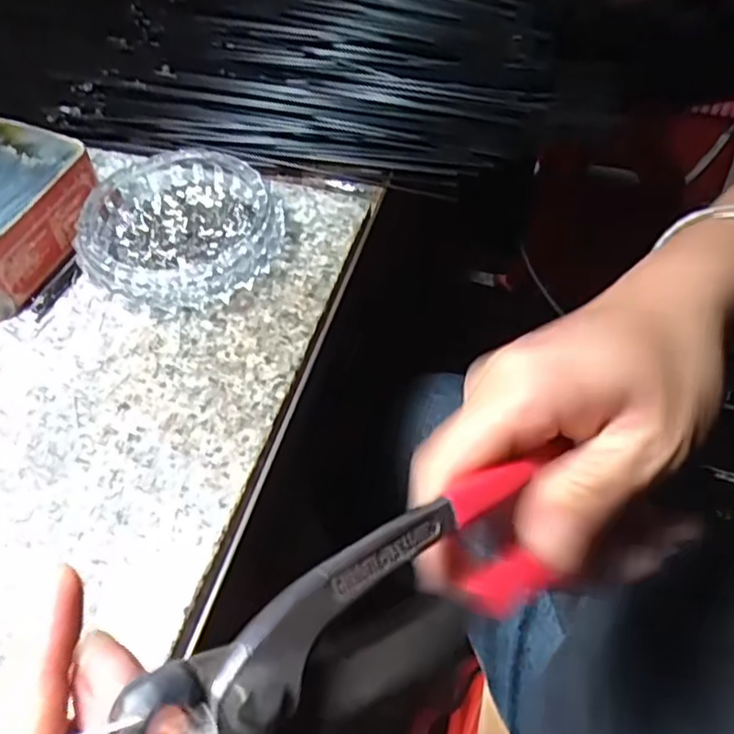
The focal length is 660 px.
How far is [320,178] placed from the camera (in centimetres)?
50.3

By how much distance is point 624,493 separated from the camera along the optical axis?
182mm

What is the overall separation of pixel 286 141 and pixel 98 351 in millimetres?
226

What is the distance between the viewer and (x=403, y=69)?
1.737ft

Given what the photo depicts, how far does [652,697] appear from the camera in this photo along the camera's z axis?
0.940ft

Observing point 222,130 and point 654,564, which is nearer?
point 654,564

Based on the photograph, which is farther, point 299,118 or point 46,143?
point 299,118

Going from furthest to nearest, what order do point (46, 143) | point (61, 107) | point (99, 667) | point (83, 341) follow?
point (61, 107), point (46, 143), point (83, 341), point (99, 667)

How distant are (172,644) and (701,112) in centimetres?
123.9

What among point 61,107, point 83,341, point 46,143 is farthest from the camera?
point 61,107

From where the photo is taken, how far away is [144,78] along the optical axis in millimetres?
527

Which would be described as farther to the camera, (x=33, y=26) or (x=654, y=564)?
(x=33, y=26)

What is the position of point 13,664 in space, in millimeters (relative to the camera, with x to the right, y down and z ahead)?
(-152, 128, 284)

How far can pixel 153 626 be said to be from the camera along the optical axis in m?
0.294

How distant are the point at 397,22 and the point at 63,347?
0.396 metres

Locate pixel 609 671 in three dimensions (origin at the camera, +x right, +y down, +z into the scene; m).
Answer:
(0.120, 0.150, 0.326)

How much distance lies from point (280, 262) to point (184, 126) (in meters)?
0.170

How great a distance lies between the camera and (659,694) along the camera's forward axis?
28.3 centimetres

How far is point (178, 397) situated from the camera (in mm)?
366

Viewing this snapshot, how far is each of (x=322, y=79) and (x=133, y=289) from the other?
26.1 centimetres

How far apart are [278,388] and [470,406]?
191mm

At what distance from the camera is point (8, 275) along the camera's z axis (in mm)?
386

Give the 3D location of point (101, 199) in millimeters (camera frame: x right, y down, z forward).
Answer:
(-170, -107, 423)
